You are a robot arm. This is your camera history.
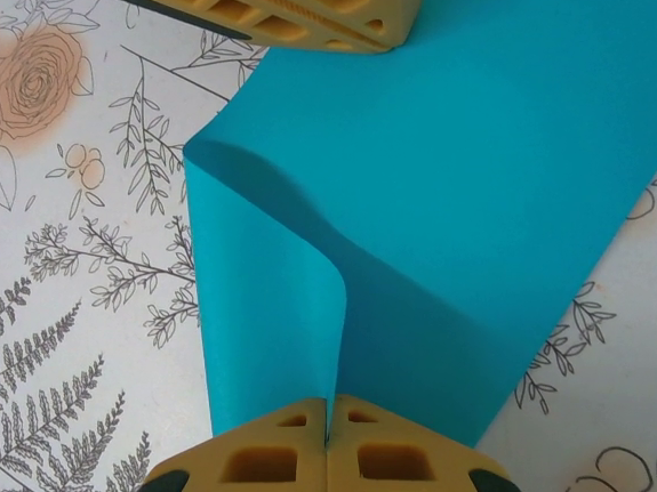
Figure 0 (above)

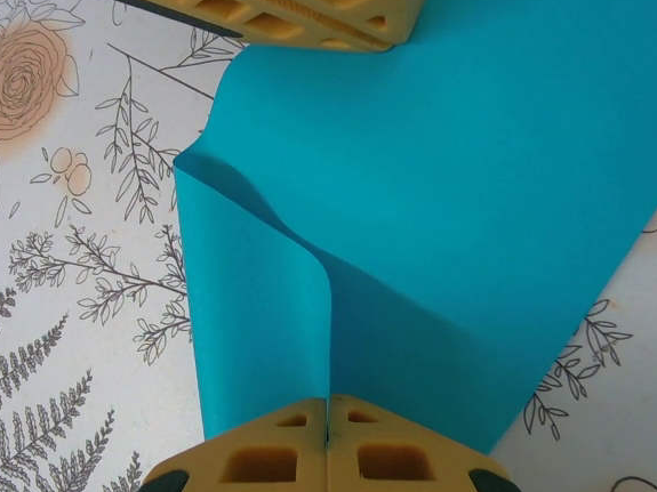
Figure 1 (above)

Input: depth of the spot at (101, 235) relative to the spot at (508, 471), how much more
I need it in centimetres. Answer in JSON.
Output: {"estimate_cm": 4}
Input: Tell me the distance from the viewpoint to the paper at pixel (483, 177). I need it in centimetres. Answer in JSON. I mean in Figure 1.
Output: {"estimate_cm": 9}
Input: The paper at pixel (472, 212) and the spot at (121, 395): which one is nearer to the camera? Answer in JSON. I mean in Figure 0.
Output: {"estimate": "paper at pixel (472, 212)"}
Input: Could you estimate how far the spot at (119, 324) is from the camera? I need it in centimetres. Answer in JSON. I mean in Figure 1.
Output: {"estimate_cm": 12}
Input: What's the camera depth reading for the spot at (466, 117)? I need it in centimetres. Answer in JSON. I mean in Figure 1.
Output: {"estimate_cm": 10}
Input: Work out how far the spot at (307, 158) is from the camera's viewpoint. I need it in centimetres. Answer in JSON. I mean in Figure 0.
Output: {"estimate_cm": 11}
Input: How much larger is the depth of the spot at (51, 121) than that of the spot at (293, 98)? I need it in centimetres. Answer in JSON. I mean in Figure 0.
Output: {"estimate_cm": 3}
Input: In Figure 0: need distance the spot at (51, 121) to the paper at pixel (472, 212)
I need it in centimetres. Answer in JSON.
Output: {"estimate_cm": 14}
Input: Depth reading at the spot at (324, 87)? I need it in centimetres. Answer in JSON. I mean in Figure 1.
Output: {"estimate_cm": 11}
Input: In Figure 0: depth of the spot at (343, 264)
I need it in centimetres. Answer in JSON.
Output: {"estimate_cm": 10}
